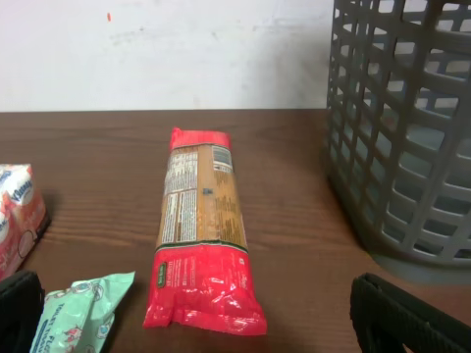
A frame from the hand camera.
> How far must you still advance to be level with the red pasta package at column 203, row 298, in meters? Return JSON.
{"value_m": 0.108}
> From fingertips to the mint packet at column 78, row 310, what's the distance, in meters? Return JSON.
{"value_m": 0.156}
